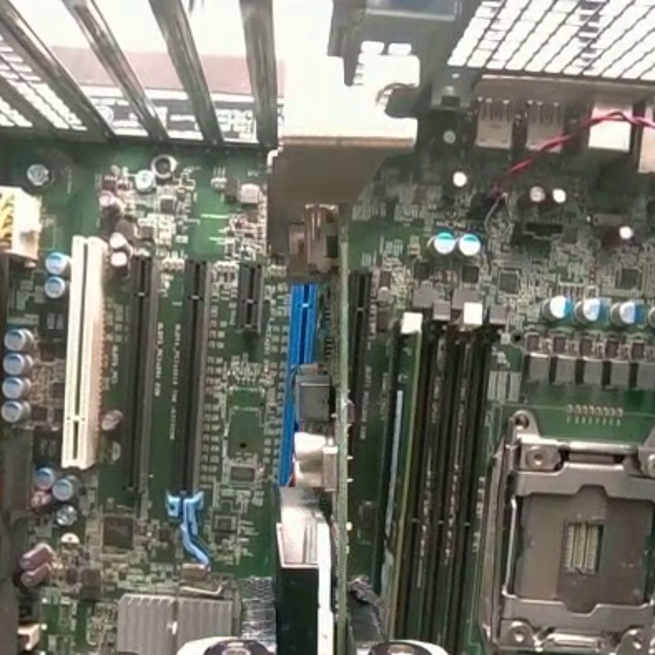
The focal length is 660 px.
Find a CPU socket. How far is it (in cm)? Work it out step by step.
Position in the image: (582, 514)
Opposite edges: (572, 653), (589, 441)
Apparent size = sqrt((589 - 572)^2 + (653 - 441)^2) = 213 px
True size: about 8.4 cm
Distance = focal length * true size / apparent size = 660 * 8.4 / 213 = 26.0 cm
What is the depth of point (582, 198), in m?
0.24
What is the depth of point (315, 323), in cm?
24.8
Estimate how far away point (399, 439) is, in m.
0.25
